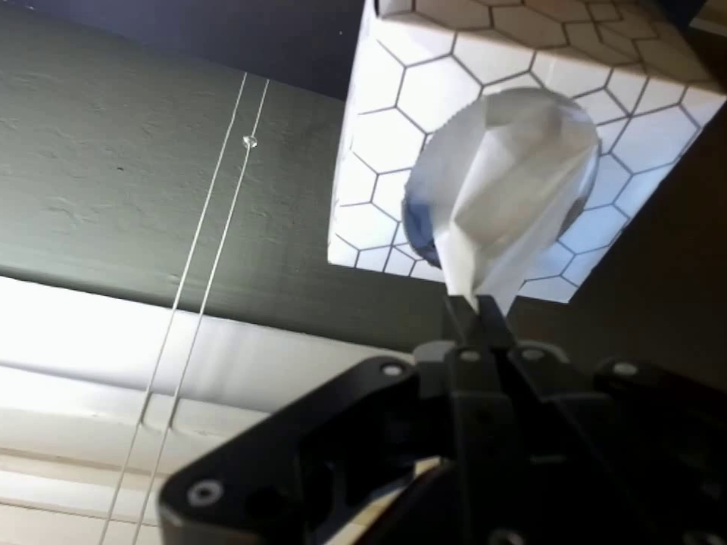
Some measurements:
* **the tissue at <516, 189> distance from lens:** 0.18m.
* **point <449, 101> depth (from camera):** 0.18m.
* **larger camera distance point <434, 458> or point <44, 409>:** Point <44, 409>.
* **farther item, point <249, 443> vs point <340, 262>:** Point <340, 262>.
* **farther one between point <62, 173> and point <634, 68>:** Point <62, 173>.
